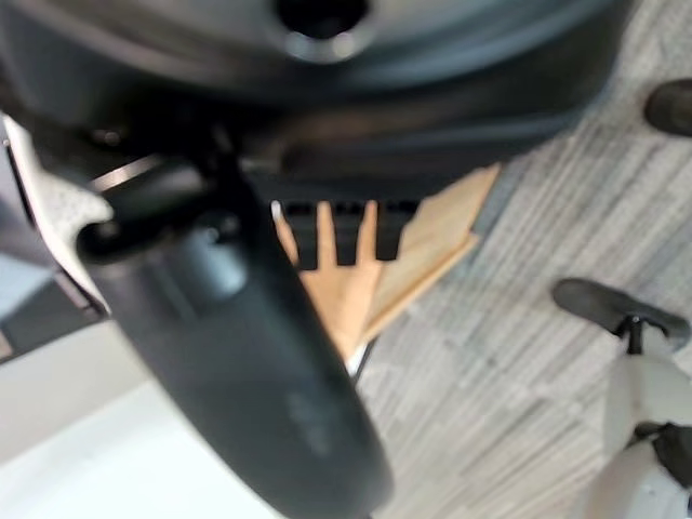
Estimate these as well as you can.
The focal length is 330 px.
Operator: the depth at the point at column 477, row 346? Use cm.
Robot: Approx. 83.1 centimetres.
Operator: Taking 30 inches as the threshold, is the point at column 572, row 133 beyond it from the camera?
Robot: No.
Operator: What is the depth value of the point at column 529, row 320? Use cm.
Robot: Approx. 72.5 centimetres.
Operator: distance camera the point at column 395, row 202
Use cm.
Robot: Approx. 12.6 centimetres.
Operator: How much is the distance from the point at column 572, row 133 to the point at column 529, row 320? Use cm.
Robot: Approx. 38.4 centimetres.
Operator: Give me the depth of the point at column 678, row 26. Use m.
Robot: Approx. 0.437 metres.
